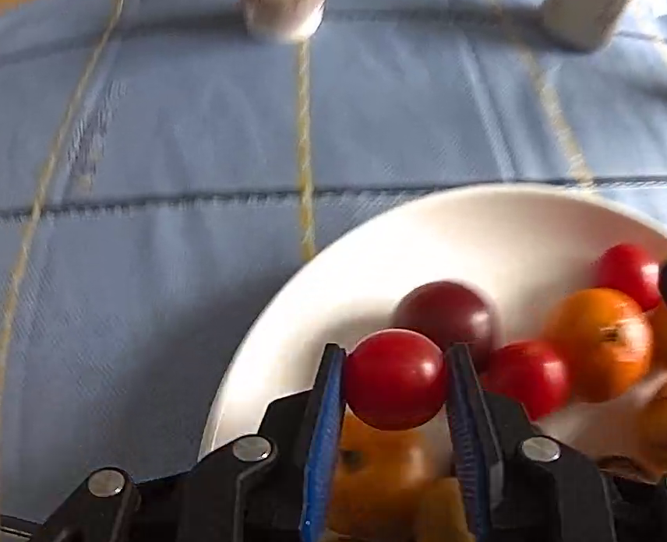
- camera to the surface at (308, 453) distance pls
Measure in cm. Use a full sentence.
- Relative to the camera, the surface at (308, 453) sits at a depth of 8.2 cm.
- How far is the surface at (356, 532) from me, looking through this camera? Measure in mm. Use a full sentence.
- The depth of the surface at (356, 532) is 132 mm.
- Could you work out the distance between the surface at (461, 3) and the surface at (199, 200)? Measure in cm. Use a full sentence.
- The direct distance between the surface at (461, 3) and the surface at (199, 200) works out to 25.5 cm.
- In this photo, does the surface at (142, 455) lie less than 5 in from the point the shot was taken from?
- no
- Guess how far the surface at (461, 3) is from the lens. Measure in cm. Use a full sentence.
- The range from the camera to the surface at (461, 3) is 32.2 cm.
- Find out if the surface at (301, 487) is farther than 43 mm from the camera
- yes
